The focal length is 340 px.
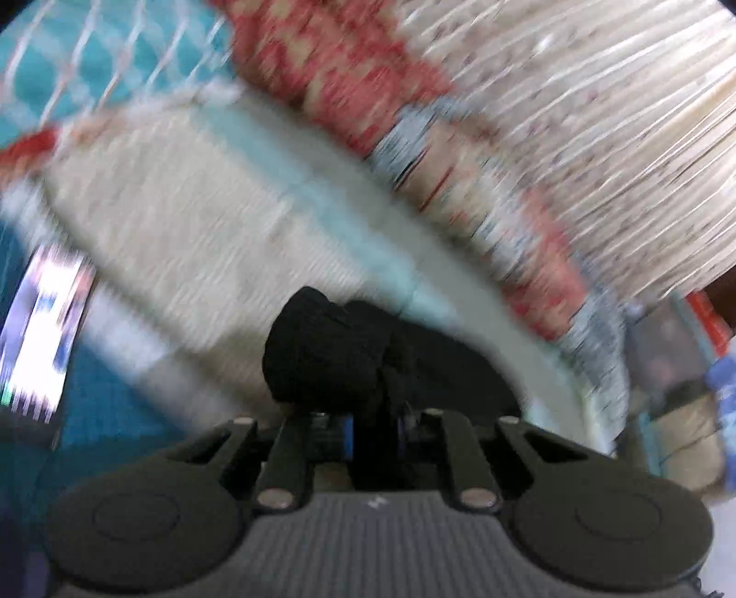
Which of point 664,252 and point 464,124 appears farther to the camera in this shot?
point 664,252

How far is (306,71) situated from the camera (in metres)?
0.502

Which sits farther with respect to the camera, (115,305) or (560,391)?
(560,391)

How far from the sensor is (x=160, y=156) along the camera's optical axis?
0.303m

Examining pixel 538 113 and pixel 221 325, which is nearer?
pixel 221 325

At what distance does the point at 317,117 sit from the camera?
21.12 inches

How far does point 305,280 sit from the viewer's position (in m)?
0.366

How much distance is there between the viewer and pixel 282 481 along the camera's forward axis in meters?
0.064

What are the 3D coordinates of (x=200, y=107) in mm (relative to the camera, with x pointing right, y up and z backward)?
(-260, 308, -388)

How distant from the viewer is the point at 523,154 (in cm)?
110.7

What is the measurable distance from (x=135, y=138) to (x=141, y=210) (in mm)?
122

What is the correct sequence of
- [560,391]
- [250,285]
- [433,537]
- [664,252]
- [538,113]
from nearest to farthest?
[433,537], [250,285], [560,391], [538,113], [664,252]

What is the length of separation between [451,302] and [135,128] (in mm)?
551

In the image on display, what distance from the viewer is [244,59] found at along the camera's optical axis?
0.454 m

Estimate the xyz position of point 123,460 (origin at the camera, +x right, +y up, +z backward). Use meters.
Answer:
(-0.166, -0.094, -0.164)

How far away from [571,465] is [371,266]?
1.408 ft

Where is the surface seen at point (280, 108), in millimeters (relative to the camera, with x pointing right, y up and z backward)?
(-173, 374, -516)

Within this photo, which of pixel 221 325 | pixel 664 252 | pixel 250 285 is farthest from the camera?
pixel 664 252

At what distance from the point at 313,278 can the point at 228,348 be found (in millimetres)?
145

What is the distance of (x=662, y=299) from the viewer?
47.62 inches

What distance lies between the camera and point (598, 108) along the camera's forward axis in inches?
34.97

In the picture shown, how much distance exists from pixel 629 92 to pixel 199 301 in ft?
4.770

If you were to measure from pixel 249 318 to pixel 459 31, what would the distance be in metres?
1.209
